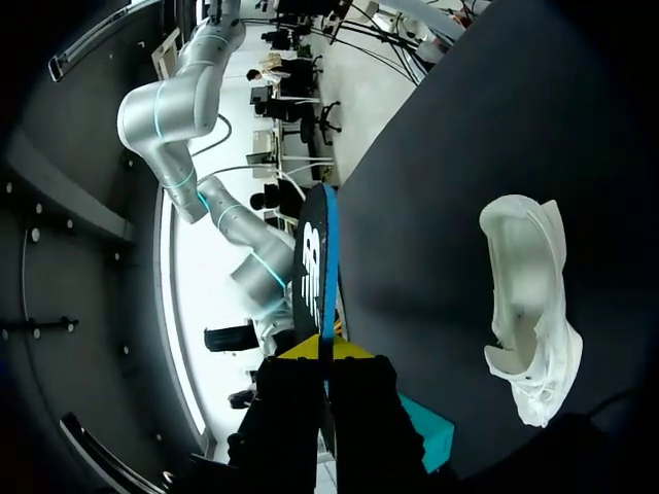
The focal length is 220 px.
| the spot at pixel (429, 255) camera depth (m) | 0.4 |
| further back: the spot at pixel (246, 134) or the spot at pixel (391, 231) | spot at pixel (246, 134) |
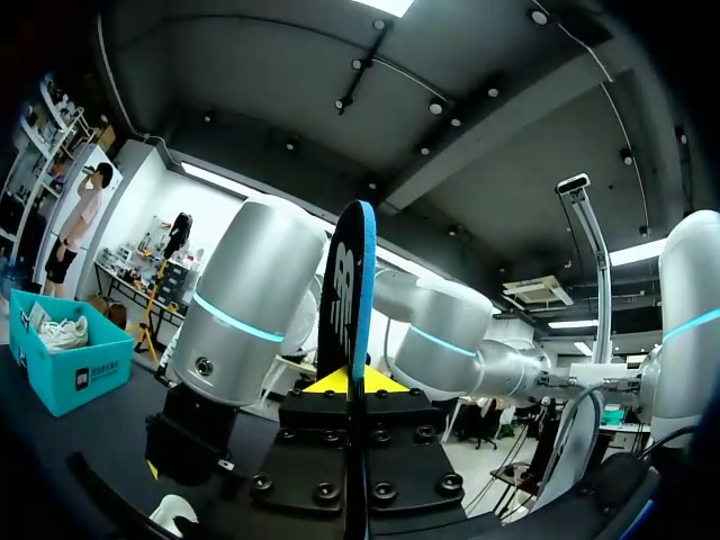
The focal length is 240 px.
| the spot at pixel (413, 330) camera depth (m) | 0.4 |
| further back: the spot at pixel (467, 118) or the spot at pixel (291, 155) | spot at pixel (291, 155) |
